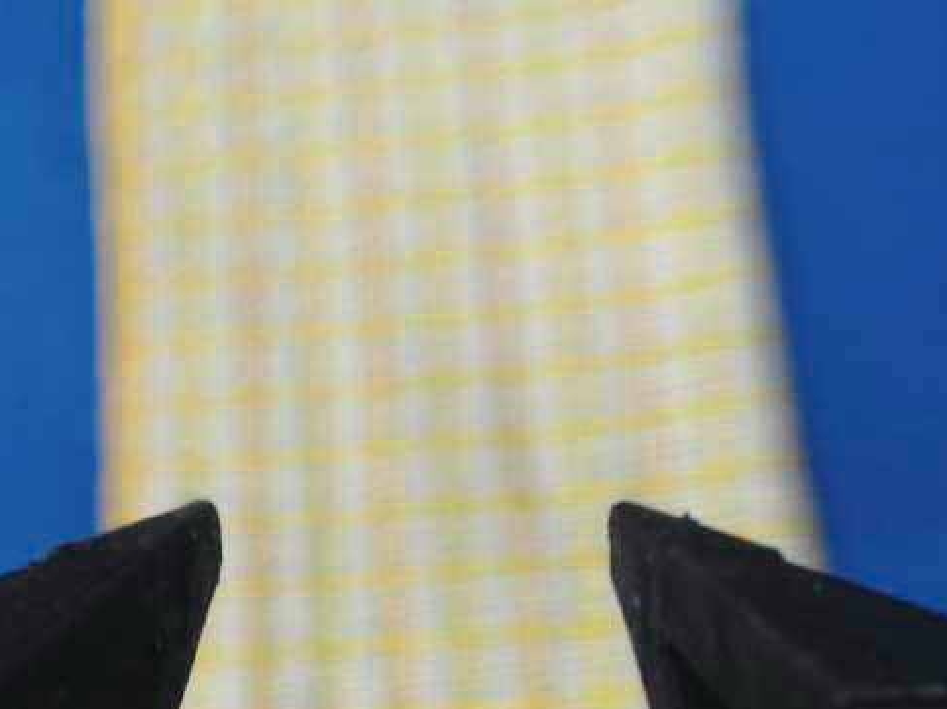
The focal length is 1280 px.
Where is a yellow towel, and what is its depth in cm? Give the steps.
Position in the image: (433, 279)
Edges: (107, 455), (790, 435)
Size in the image = sqrt((790 - 107)^2 + (455 - 435)^2) = 683 px
True size ≈ 14.0 cm
Distance from the camera = focal length * true size / size in the image = 1280 * 14.0 / 683 = 26.2 cm
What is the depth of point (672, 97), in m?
0.272
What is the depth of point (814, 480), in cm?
24.5
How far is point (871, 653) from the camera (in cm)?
9.3
